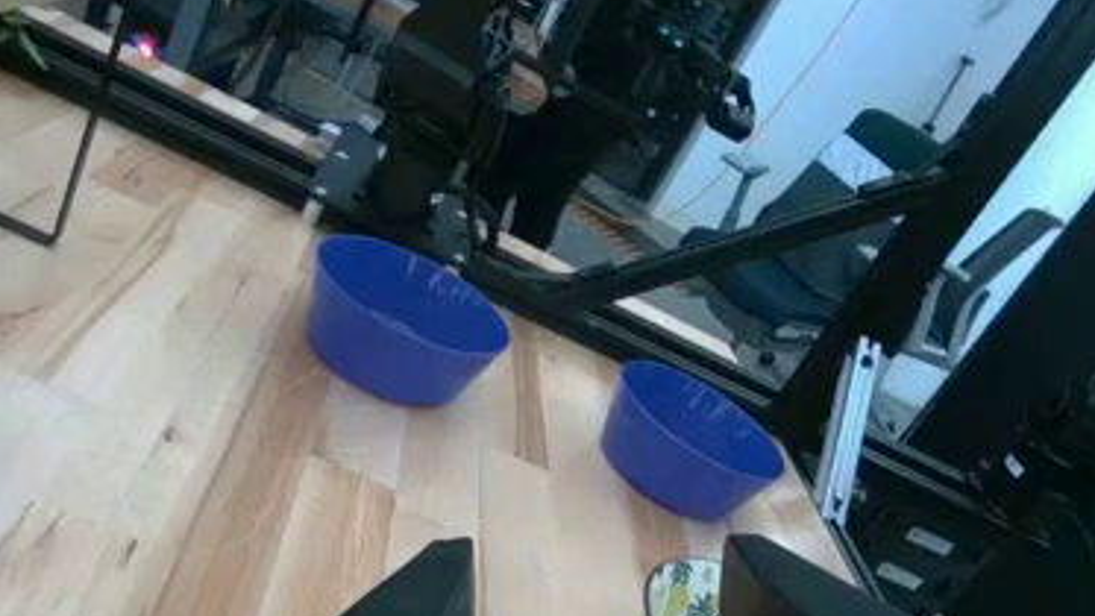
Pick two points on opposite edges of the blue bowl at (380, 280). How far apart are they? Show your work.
Actual span ≈ 9.9 cm
Opposite edges: (316, 284), (484, 368)
Span in pixels = √((484 − 316)² + (368 − 284)²) = 188 px
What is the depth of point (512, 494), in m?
0.502
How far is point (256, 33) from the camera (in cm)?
248.4
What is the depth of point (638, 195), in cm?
420.4
